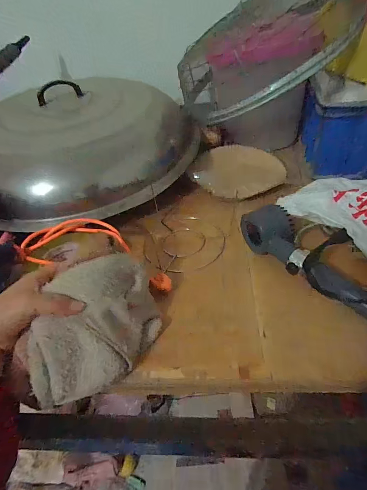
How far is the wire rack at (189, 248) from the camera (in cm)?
50.8
